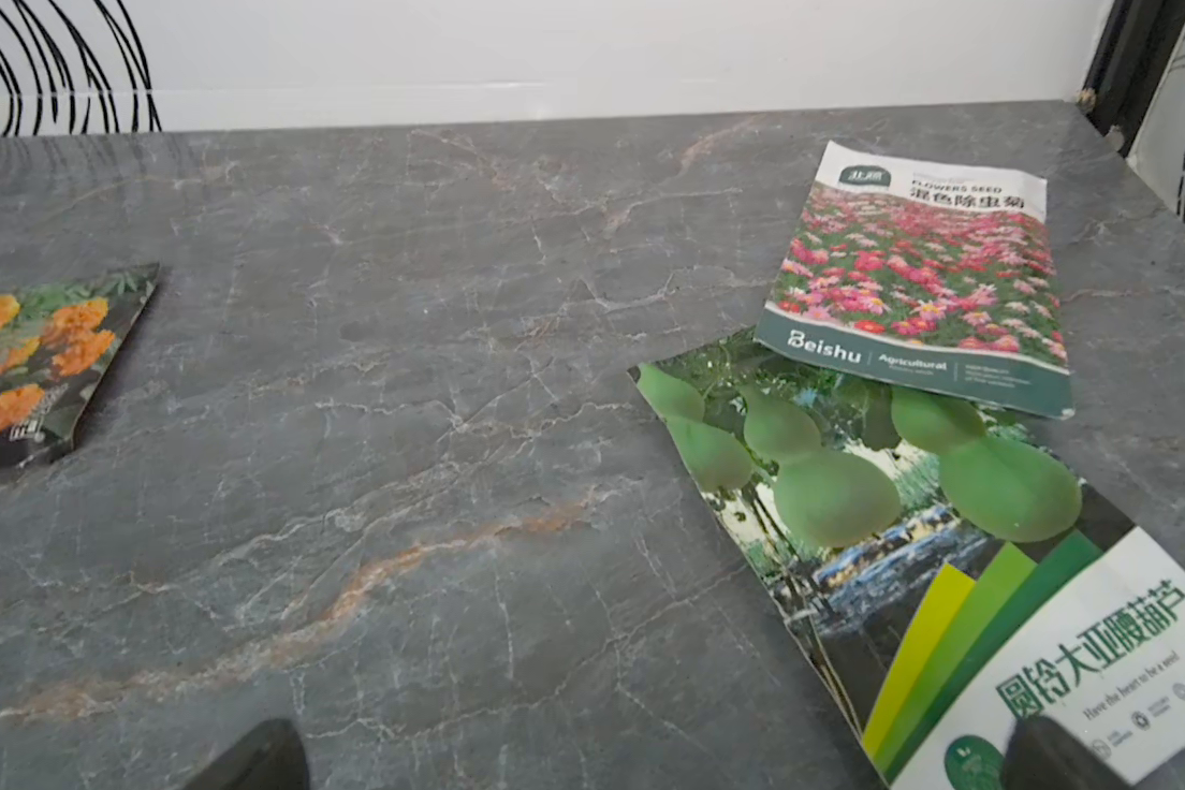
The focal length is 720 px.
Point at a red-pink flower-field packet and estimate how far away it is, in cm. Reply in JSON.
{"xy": [920, 279], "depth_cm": 30.5}
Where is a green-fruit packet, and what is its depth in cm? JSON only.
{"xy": [912, 524], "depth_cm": 22.4}
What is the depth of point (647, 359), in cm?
28.8
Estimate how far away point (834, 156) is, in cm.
39.0
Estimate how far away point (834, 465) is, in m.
0.243
